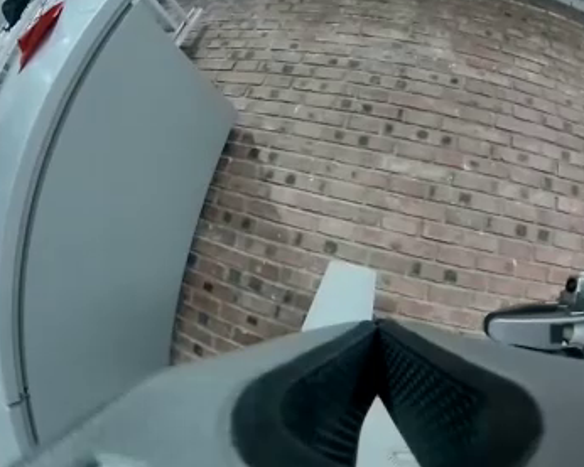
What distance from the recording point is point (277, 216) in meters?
0.841

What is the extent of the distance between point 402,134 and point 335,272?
496 mm

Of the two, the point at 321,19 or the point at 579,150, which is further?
the point at 321,19

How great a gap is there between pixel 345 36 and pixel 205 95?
1.948 ft

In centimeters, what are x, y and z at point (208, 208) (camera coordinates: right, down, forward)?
(-29.9, -8.5, 94.1)

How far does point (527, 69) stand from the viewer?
54.9cm

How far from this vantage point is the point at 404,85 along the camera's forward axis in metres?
0.721

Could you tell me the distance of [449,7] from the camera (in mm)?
673

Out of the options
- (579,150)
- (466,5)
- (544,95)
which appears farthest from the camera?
(466,5)

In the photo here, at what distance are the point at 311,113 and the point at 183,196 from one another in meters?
0.490

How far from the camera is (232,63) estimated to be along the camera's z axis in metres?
0.992

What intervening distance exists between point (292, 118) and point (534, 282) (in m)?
0.967

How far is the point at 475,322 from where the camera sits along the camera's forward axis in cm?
59.9

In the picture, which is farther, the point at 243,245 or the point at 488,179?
the point at 243,245

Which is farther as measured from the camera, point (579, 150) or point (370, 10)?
point (370, 10)

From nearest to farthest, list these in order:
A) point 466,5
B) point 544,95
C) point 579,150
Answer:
point 579,150
point 544,95
point 466,5

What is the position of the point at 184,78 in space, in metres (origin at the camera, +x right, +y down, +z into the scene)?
(-0.300, -0.384, 0.608)

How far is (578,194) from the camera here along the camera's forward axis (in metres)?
0.478

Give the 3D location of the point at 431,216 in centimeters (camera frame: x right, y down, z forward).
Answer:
(40.1, -4.4, 66.6)

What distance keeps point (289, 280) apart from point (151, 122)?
1.869 ft

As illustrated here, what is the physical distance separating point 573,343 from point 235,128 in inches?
41.53

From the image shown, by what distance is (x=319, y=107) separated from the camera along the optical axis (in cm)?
82.4

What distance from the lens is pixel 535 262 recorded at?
1.755ft
